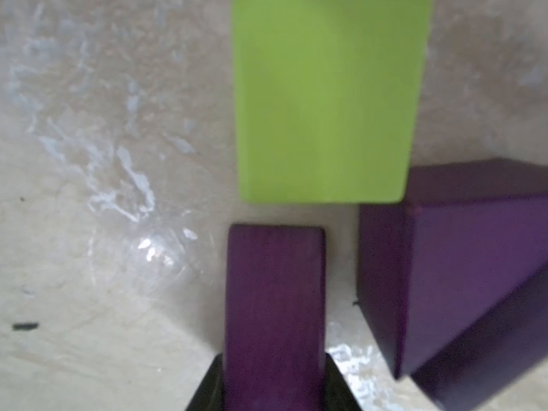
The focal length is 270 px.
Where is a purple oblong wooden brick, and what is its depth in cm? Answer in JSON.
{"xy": [274, 353], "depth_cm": 7.6}
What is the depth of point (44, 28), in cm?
6.4
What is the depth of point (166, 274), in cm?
8.6
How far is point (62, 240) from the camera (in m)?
0.081
